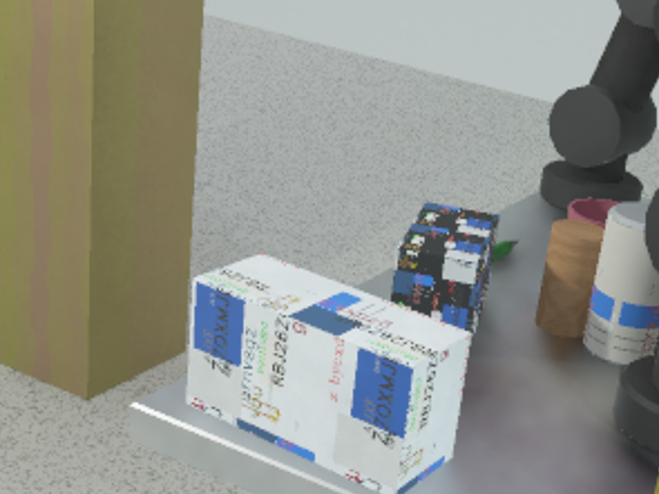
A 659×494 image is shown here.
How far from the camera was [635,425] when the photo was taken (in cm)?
76.3

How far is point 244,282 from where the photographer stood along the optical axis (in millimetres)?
736

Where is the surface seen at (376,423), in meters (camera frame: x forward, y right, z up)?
(0.673, 0.028, -0.106)

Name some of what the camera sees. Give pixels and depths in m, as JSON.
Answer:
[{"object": "can", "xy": [626, 291], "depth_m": 0.858}, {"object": "box", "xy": [445, 264], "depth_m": 0.857}]

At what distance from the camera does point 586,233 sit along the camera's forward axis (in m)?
0.91

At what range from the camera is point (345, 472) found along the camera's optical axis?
2.290ft

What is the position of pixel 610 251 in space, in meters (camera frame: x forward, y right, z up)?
(0.863, 0.221, -0.003)

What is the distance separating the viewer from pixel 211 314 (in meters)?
0.73

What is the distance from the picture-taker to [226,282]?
0.73 m

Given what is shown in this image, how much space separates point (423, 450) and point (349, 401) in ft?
0.18

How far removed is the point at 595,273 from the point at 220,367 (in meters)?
0.34

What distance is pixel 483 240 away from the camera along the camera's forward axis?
89.6cm

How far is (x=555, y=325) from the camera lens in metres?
0.93
